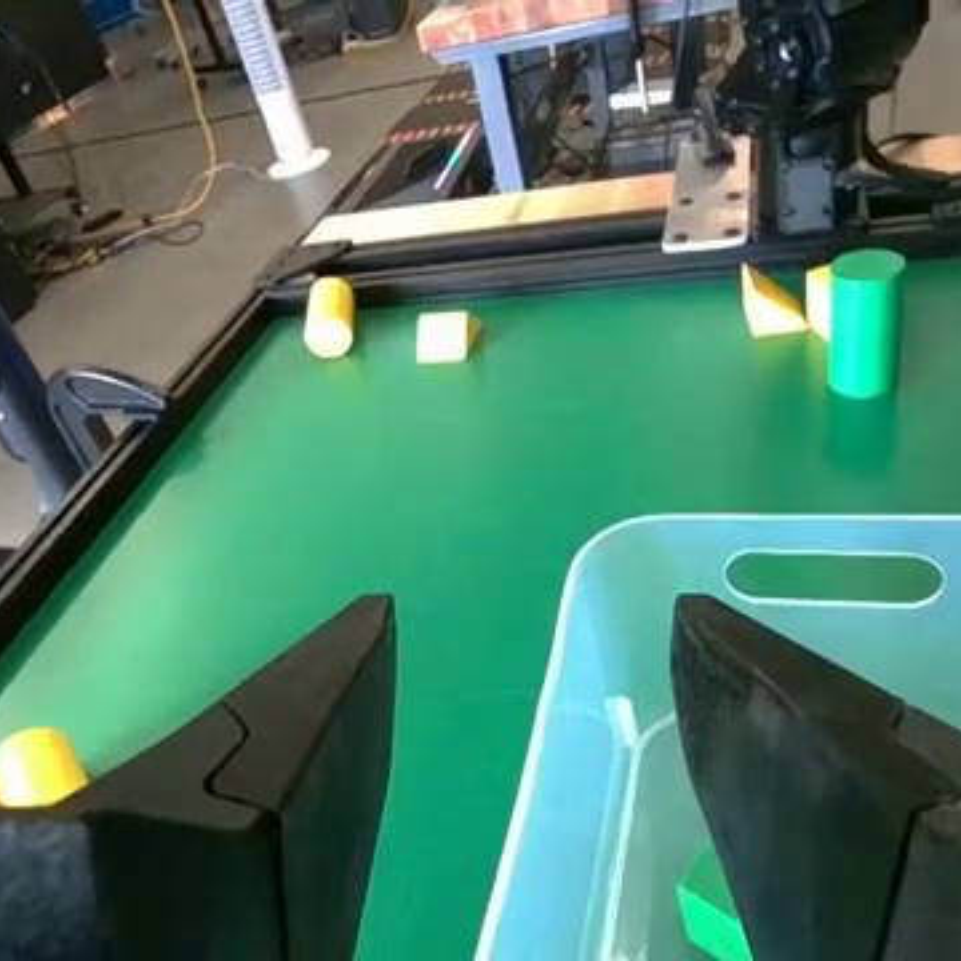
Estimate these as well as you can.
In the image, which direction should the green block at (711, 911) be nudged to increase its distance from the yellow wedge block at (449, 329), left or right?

right

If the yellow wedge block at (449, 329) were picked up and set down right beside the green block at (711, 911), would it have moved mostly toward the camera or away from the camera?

toward the camera

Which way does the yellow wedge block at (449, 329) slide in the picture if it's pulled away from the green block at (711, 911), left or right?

left

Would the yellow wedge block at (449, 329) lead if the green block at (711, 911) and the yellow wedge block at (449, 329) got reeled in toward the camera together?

no

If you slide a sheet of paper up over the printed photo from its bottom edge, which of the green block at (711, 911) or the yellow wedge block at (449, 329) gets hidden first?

the green block

